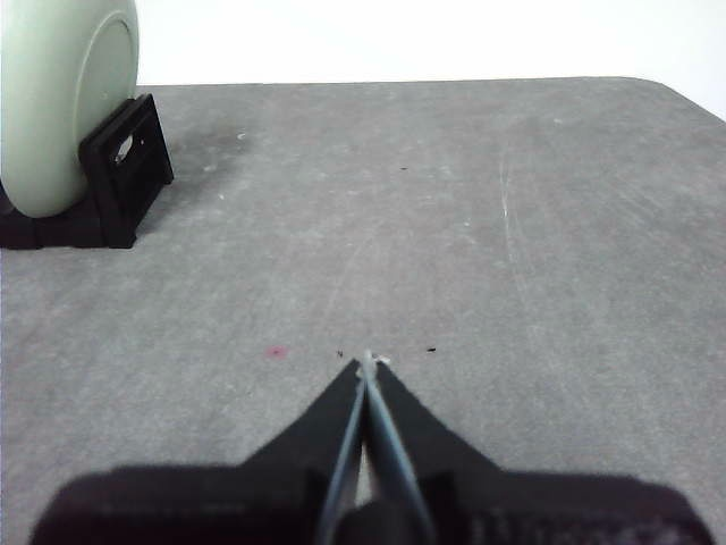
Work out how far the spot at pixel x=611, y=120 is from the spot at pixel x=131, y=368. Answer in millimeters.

539 mm

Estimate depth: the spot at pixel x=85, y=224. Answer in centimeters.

36.5 cm

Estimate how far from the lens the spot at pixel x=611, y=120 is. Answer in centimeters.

57.0 cm

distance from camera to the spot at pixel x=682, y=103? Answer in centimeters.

61.4 cm

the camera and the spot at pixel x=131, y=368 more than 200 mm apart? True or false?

true

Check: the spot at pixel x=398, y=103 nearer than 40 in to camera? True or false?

true

